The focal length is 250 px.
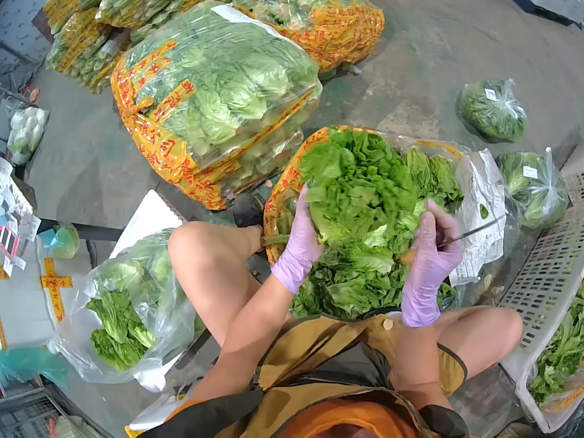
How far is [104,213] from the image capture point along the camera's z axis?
1.00 metres

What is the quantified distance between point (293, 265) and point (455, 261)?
235 millimetres

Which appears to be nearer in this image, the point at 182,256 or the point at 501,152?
the point at 182,256

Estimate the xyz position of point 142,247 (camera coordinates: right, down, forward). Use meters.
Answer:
(-0.416, 0.077, 0.612)

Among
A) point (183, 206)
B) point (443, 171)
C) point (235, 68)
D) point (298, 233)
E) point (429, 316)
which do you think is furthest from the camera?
point (183, 206)

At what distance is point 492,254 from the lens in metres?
0.62

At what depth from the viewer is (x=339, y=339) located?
0.47 meters

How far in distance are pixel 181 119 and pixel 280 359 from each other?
1.626ft

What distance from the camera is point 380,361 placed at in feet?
1.44

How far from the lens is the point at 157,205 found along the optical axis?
747mm

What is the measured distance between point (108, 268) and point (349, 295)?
692 millimetres

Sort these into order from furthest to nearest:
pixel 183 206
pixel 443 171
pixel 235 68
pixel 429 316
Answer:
pixel 183 206 → pixel 443 171 → pixel 235 68 → pixel 429 316

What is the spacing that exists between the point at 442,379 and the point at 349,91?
0.94m

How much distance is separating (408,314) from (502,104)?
83.3cm

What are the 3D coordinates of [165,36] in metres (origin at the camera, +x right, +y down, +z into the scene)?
(-0.341, -0.478, 0.473)

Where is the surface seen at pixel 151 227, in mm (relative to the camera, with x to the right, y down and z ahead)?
(-465, 24, 744)

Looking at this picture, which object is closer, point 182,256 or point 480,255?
point 182,256

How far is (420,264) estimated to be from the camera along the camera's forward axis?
0.875 feet

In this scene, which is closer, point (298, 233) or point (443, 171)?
point (298, 233)

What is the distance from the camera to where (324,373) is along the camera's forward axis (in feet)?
1.34

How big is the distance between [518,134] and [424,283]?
0.86 metres

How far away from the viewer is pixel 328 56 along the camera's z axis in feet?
2.15

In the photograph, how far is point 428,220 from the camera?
0.27 m
